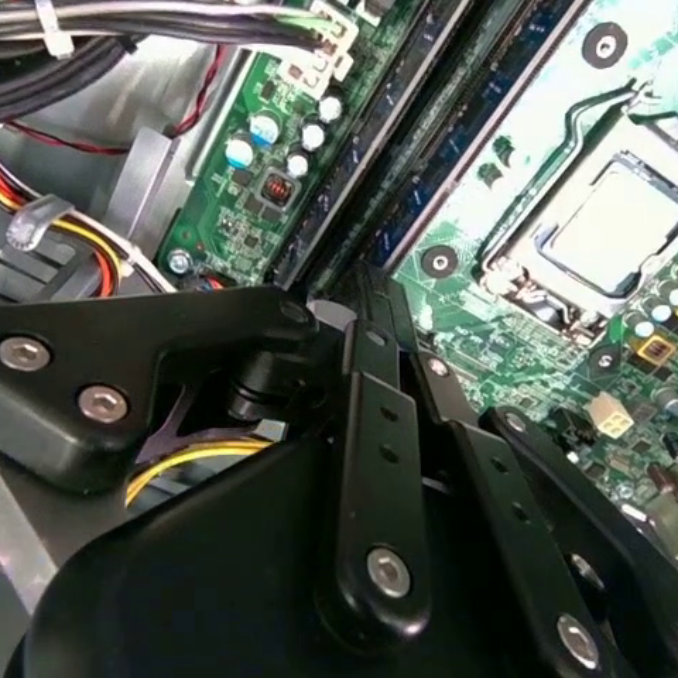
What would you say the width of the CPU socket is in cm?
6.5cm

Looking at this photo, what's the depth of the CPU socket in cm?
17.2cm

